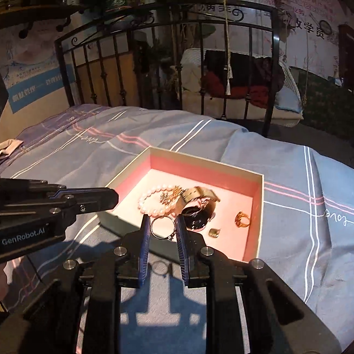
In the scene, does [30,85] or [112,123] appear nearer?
[112,123]

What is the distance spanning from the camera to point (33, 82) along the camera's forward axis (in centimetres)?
60.4

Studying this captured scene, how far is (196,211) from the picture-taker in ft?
0.74

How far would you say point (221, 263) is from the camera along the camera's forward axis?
0.07 metres

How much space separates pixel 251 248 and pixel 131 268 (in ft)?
0.48

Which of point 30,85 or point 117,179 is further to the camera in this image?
point 30,85

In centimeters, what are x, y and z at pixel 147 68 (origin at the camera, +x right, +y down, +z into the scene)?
(-23.3, -95.6, 123.4)

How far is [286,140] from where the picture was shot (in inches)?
53.53

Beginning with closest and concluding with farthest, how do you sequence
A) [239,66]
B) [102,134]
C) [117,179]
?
[117,179] → [102,134] → [239,66]

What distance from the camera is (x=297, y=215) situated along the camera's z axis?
0.22 meters

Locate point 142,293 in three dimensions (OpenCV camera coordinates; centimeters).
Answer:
(-3.5, 12.6, 14.6)

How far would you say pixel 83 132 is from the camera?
17.57 inches

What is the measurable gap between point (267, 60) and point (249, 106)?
69.4 cm

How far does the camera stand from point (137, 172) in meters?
0.27

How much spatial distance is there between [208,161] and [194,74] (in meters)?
1.39

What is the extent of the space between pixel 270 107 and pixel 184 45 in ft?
4.52

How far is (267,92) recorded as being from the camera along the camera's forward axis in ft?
3.54

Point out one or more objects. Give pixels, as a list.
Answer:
- silver ring [162, 228]
